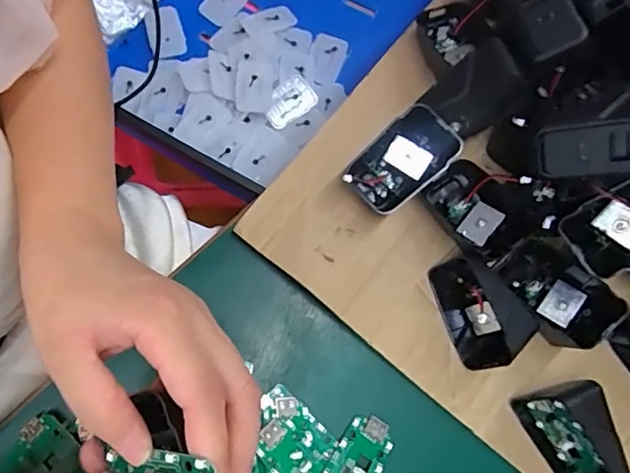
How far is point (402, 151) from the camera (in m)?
0.338
